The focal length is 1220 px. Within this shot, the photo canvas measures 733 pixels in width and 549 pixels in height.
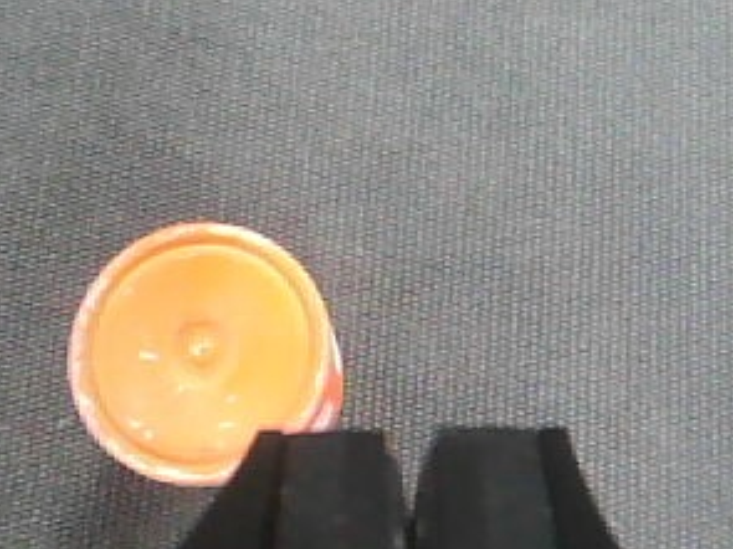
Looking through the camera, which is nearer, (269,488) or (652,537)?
(269,488)

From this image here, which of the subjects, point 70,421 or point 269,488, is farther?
point 70,421

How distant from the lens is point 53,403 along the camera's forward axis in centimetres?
29.2

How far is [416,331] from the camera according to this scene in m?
0.294

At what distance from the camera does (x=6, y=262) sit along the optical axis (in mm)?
300

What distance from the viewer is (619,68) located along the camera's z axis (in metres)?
0.304

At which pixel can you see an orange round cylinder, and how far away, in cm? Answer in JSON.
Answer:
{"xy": [200, 356], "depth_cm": 21.5}

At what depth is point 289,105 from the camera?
30.5 cm

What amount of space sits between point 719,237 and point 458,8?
0.281ft

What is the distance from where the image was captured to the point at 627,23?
0.306 metres

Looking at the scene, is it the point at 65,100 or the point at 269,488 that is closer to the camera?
the point at 269,488

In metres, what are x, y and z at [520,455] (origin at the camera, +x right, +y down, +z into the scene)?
(0.013, 0.015, 0.105)

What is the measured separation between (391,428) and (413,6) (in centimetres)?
10.5

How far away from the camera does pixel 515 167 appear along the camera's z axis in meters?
0.300

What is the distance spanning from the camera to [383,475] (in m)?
0.105

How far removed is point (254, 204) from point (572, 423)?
0.091 meters

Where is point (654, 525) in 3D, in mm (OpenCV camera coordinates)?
(65, 56, 283)

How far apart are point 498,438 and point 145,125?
214mm
